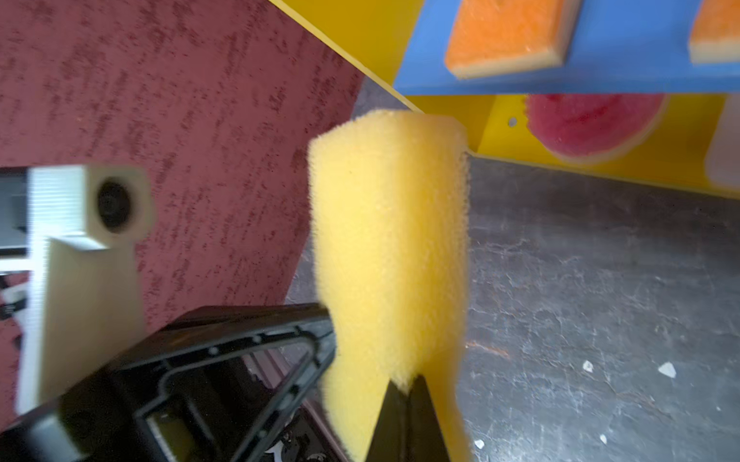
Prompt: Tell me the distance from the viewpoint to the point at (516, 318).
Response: About 0.287 meters

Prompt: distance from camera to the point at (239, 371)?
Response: About 0.158 meters

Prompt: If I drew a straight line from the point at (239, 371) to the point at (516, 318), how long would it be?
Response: About 0.230 meters

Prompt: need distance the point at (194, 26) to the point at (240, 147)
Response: About 0.171 meters

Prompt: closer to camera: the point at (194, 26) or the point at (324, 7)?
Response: The point at (324, 7)

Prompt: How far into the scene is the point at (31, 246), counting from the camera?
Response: About 0.128 meters

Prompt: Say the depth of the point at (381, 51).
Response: About 0.249 meters

